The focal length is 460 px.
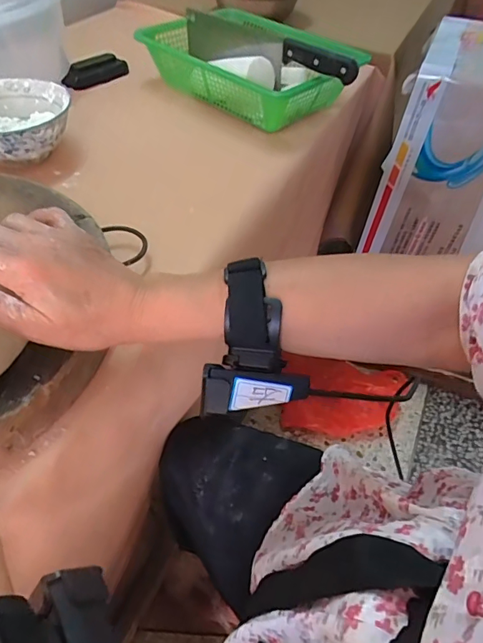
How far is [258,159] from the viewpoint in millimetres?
625

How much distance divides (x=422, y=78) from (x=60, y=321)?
72.8 cm

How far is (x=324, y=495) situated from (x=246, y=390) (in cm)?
19.9

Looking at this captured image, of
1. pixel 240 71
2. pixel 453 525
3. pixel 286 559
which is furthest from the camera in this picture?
pixel 240 71

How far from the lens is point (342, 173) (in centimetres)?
92.9

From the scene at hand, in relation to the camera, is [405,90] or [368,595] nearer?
[368,595]

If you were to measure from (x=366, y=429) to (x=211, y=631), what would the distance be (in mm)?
550

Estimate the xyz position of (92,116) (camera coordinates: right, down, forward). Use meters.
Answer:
(-0.215, -0.295, 0.666)

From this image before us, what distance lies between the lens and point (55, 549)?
1.245 ft

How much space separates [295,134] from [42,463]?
0.563 metres

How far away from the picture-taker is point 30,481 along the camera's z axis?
0.313m

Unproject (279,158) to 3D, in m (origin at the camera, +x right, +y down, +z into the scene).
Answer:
(0.054, -0.228, 0.647)

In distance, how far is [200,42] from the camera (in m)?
0.736

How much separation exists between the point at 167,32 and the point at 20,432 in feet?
2.304

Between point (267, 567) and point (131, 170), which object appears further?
point (131, 170)

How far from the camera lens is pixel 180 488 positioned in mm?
565

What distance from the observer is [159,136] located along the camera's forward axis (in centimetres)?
64.7

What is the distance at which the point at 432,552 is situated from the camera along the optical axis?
0.278m

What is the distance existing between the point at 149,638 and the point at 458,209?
0.972 meters

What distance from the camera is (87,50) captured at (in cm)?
114.3

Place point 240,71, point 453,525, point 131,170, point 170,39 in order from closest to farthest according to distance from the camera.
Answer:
point 453,525, point 131,170, point 240,71, point 170,39

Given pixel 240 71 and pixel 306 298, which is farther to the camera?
pixel 240 71

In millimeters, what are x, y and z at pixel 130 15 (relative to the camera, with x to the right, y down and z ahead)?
(-245, -676, 1021)
